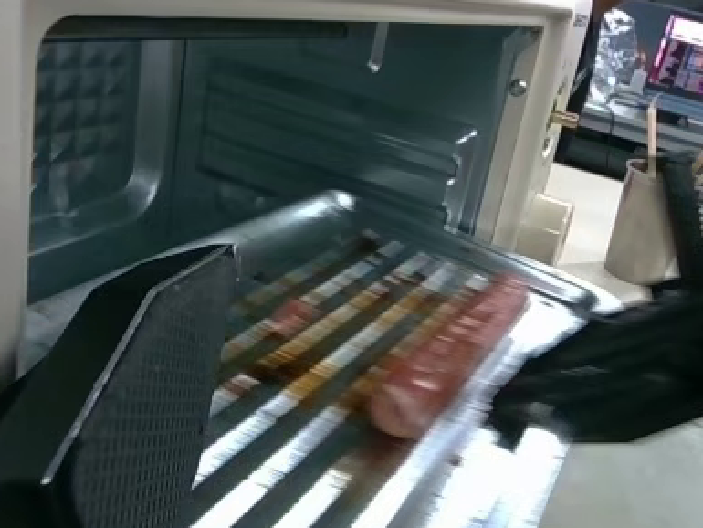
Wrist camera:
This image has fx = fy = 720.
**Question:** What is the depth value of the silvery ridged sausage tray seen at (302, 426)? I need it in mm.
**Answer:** 212

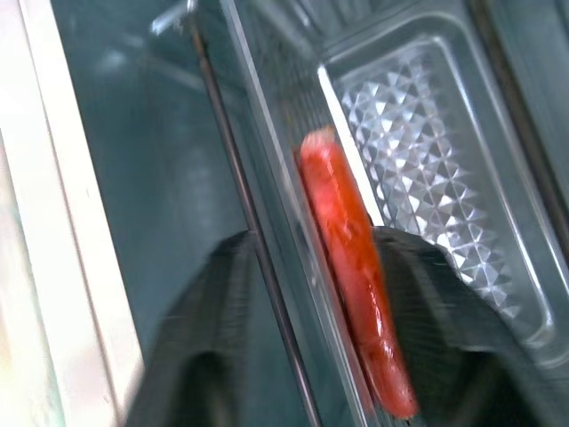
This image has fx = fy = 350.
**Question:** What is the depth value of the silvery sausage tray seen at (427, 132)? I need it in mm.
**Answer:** 295

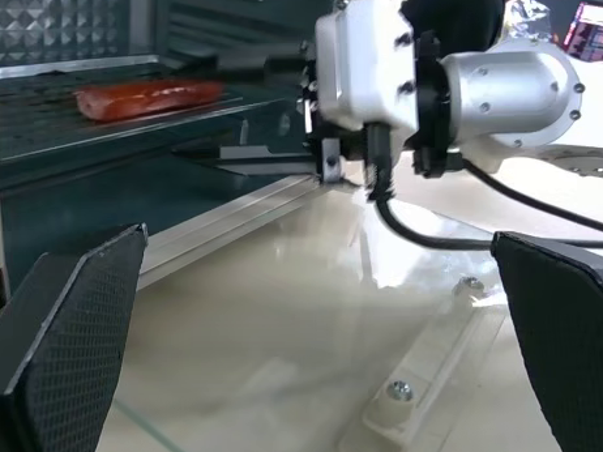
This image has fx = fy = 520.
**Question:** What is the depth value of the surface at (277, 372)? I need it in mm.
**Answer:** 251

